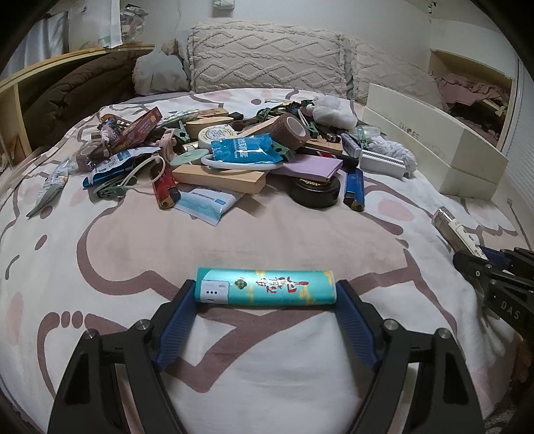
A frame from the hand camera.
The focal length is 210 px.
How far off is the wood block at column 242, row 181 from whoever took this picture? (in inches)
6.1 in
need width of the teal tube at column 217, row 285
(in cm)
1.9 cm
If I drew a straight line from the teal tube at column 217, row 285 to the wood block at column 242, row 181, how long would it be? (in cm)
8.5 cm
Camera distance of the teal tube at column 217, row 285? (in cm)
10.3 cm
